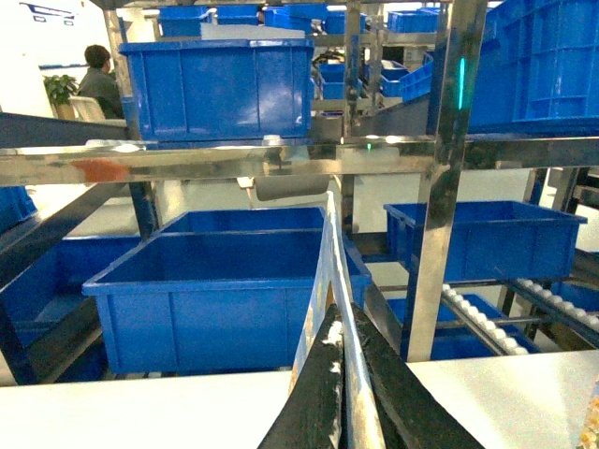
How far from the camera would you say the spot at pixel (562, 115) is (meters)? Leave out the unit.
0.442
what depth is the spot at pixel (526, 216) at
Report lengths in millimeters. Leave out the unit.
1200
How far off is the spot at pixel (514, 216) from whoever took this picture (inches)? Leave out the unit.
49.7
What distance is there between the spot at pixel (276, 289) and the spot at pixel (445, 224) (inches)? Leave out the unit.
11.1
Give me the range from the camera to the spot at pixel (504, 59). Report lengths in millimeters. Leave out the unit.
501
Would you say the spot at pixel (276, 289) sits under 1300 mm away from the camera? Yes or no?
Yes.
